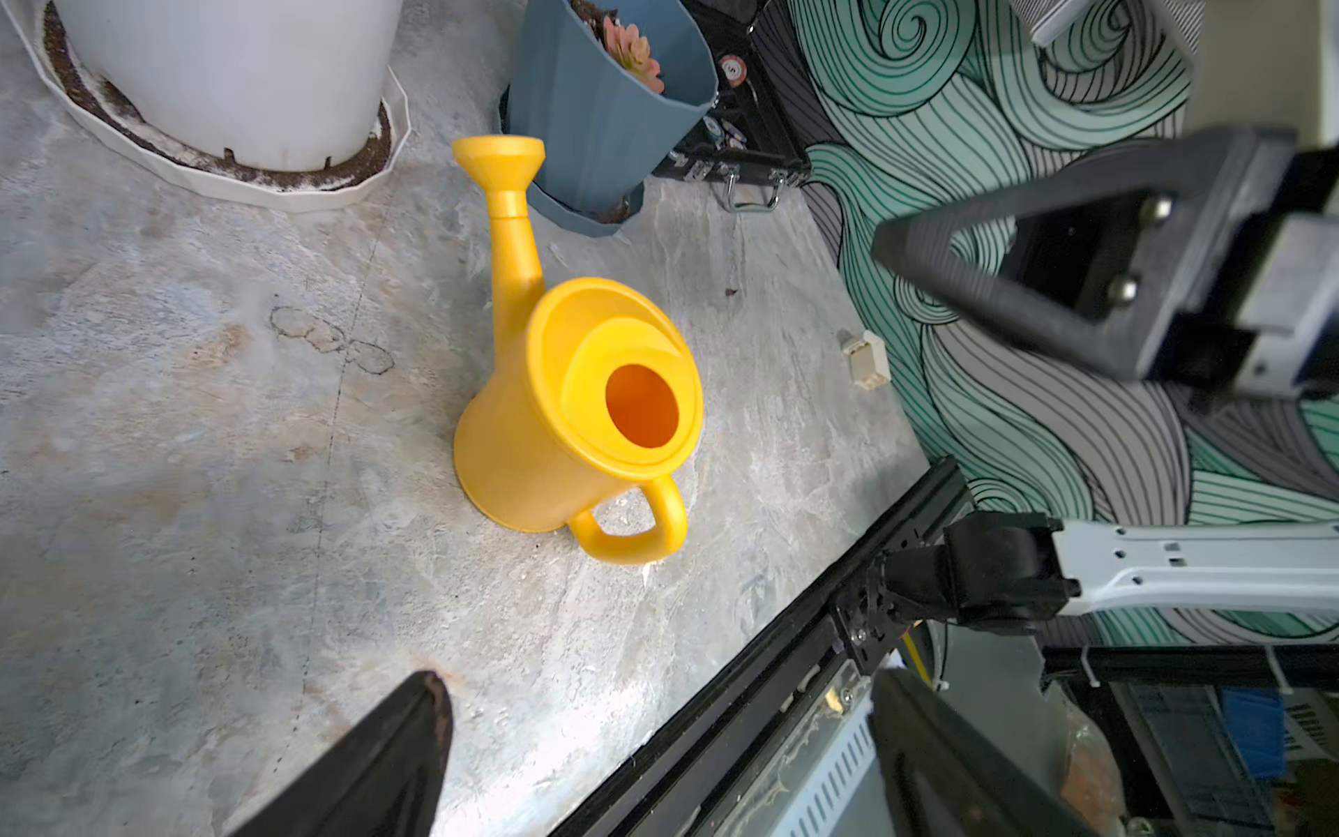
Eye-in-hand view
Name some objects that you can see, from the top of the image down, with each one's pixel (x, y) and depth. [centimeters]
pink succulent plant: [631, 50]; 33.3 cm
white plant pot: [279, 85]; 22.2 cm
blue plant pot: [602, 132]; 32.1 cm
black toolbox: [746, 136]; 59.2 cm
yellow watering can: [593, 395]; 19.7 cm

